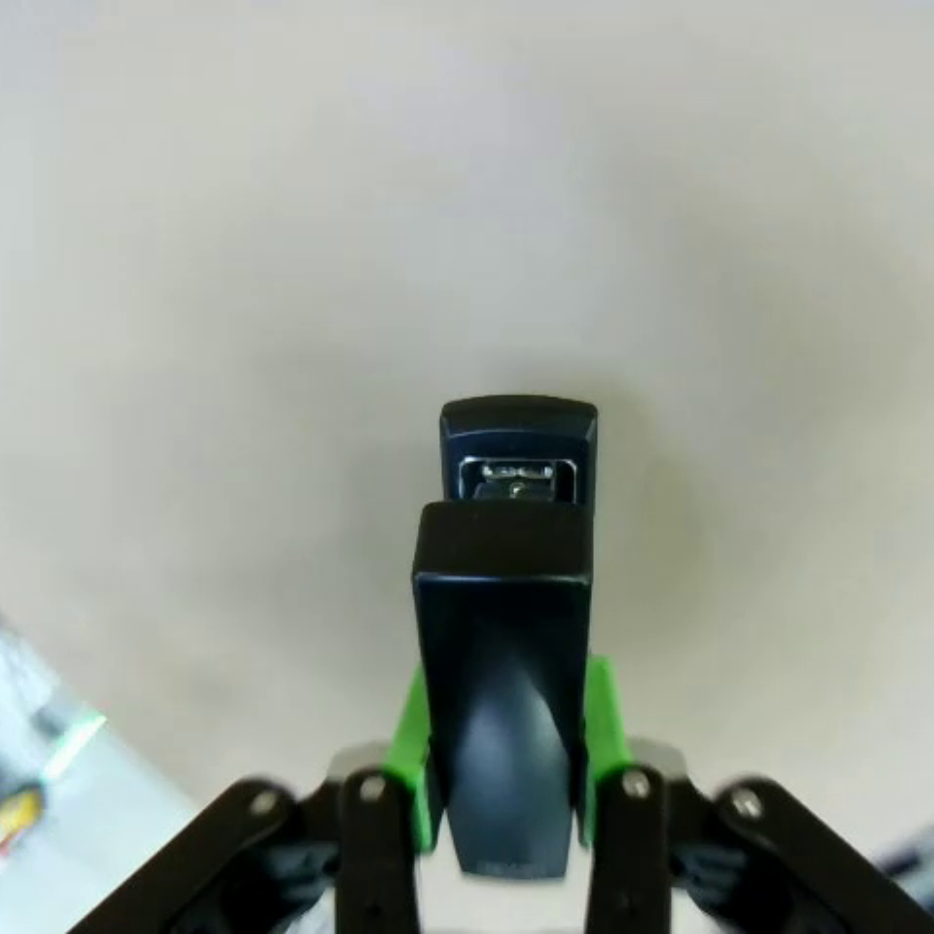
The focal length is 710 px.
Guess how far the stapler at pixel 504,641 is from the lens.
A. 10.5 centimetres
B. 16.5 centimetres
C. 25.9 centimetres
A.
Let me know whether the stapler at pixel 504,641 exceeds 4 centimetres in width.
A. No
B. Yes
A.
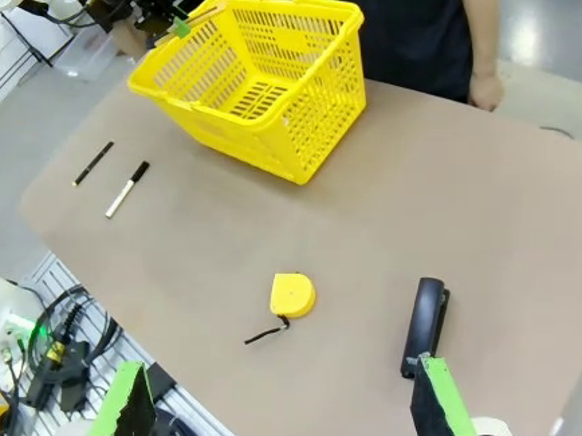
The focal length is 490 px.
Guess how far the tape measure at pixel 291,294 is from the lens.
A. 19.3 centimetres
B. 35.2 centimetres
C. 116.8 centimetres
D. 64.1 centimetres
D.
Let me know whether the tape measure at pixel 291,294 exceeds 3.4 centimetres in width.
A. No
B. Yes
B.
